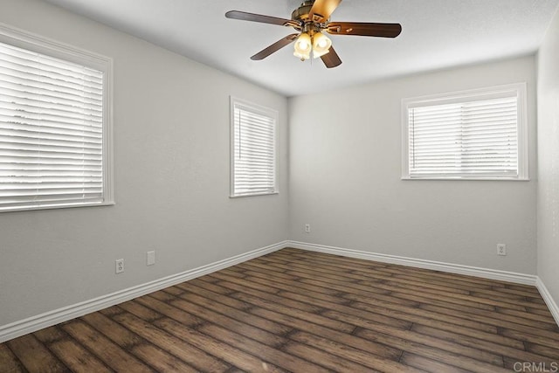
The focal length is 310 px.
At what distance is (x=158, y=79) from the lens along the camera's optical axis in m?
3.24

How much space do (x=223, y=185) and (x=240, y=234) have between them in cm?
76

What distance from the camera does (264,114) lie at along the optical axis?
4.74 meters

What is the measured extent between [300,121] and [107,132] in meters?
3.05

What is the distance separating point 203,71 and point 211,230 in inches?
76.4

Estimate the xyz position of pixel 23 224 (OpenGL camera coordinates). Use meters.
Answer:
(-1.91, -0.29, -2.32)

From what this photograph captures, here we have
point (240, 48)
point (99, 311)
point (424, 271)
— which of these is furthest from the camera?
point (424, 271)

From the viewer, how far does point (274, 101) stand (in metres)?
4.96

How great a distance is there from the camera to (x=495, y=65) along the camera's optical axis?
3607 millimetres

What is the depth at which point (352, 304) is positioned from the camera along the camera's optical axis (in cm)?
289

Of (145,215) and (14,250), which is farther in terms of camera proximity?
(145,215)

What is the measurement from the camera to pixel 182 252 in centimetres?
354

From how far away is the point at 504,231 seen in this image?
141 inches

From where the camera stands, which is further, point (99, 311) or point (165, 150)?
point (165, 150)

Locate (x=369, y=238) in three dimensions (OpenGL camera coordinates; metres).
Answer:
(1.31, -0.76, -4.50)

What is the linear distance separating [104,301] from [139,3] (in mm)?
2549

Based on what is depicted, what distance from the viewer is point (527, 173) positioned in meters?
3.44

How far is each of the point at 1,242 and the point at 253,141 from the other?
3.05 meters

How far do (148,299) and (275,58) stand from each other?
2883 mm

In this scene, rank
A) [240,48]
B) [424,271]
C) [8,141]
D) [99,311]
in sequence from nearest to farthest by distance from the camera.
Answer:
[8,141], [99,311], [240,48], [424,271]

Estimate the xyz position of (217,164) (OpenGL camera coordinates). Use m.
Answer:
(-0.79, 0.28, -3.96)

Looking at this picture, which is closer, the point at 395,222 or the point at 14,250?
the point at 14,250

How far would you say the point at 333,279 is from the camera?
3639mm
